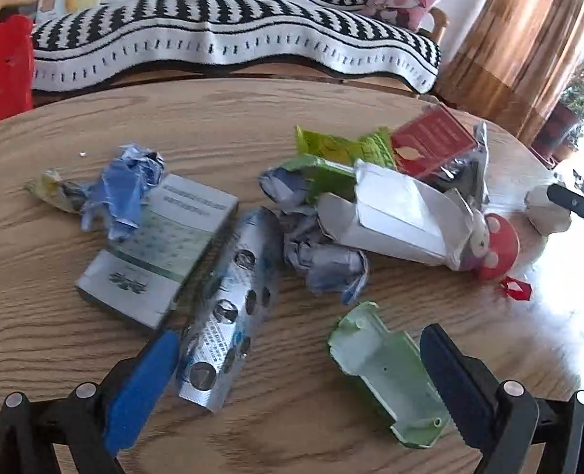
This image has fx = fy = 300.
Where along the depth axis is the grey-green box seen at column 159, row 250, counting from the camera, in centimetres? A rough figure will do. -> roughly 15cm
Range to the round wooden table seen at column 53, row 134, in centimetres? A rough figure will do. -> roughly 22cm
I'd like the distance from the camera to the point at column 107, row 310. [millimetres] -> roughly 136mm
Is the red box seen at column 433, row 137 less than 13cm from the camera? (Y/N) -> N
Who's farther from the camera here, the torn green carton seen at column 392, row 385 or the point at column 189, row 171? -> the point at column 189, row 171
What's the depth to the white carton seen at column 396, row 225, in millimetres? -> roughly 141mm
